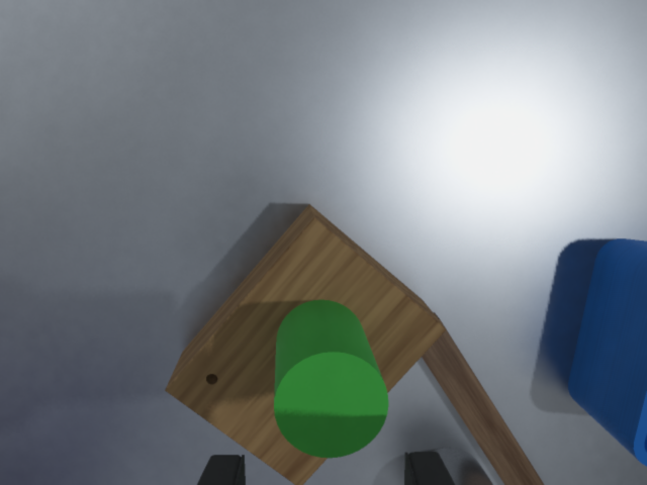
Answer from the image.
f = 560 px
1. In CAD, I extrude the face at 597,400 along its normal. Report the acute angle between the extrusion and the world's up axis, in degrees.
Roughly 90 degrees
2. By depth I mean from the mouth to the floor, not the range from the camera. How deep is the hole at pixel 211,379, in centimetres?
Roughly 0.6 cm
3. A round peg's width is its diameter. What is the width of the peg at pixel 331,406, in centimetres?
Roughly 3.9 cm
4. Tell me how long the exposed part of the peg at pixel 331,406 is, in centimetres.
Roughly 5.8 cm
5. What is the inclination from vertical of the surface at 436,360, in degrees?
Roughly 90 degrees
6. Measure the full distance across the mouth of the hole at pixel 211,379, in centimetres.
Roughly 0.5 cm
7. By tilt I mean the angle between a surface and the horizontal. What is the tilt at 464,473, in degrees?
Roughly 88 degrees
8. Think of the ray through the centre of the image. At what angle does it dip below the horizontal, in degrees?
Roughly 78 degrees
